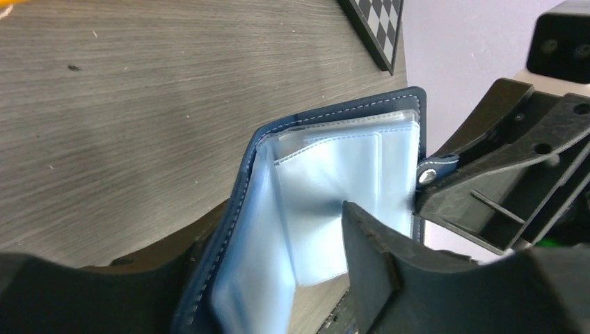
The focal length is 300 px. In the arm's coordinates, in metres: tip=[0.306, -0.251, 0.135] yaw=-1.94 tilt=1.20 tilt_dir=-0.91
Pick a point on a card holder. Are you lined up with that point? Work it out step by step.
Card holder: at (326, 163)
Where the gripper would land if lowered straight down: (288, 204)
Error right in the picture: about -0.010 m (measured parallel to the ground, though from here the point appears right of the landing spot)
Error up in the picture: about 0.019 m
Picture right, in the arm's axes = (cos(yaw), sin(yaw)) = (cos(-1.94), sin(-1.94)) = (-0.361, -0.933)
Picture up, in the arm's axes = (-sin(yaw), cos(yaw)) = (0.933, -0.361)
Move = error right * picture right + error up * picture up = -0.010 * (-0.361, -0.933) + 0.019 * (0.933, -0.361) = (0.021, 0.002) m
Goal = tip + move = (0.306, -0.251) + (0.021, 0.002) = (0.327, -0.249) m
Distance to move = sqrt(0.021^2 + 0.002^2) = 0.021 m
Lined up (within 0.02 m)? 0.021 >= 0.02, so no
